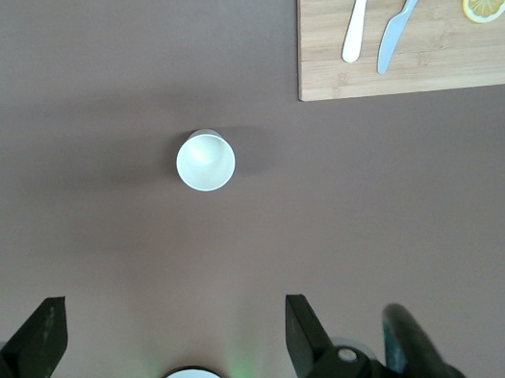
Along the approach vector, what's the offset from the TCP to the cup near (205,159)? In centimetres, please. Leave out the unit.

40.3

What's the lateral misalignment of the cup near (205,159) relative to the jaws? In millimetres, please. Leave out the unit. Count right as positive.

+22

